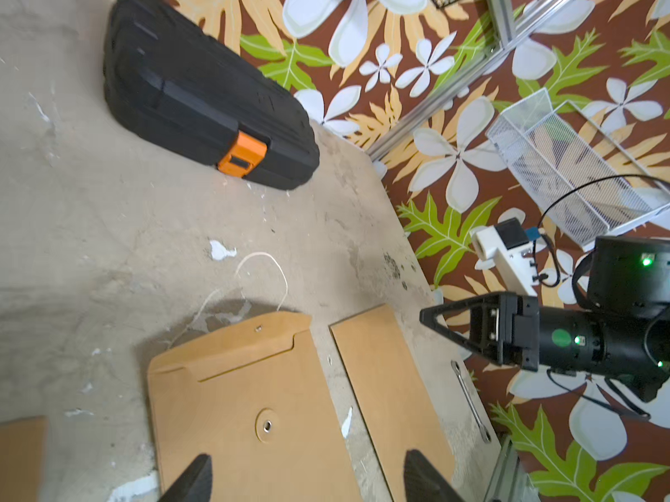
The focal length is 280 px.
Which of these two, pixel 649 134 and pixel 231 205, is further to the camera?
pixel 649 134

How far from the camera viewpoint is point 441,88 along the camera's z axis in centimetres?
72.5

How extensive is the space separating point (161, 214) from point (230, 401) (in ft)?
0.525

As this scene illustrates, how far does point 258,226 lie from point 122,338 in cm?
17.5

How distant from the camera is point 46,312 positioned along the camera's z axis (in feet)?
0.515

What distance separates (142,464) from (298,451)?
12.4 centimetres

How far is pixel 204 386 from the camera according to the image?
0.676 feet

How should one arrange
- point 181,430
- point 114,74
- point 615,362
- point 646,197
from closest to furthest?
point 181,430 < point 114,74 < point 615,362 < point 646,197

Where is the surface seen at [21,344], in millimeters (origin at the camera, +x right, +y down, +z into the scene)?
(-174, 48, 144)

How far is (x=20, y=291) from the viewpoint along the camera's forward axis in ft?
0.498

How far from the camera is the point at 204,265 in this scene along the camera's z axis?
0.251 m

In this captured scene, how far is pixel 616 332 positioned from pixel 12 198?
49.8cm

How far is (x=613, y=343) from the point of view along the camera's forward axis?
284 mm

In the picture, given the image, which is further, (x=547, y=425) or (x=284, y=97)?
(x=547, y=425)

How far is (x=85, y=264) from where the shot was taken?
18.1 centimetres

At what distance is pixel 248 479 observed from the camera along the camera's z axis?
204 millimetres

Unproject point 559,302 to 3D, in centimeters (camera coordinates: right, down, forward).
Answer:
(43.6, 9.4, 58.5)
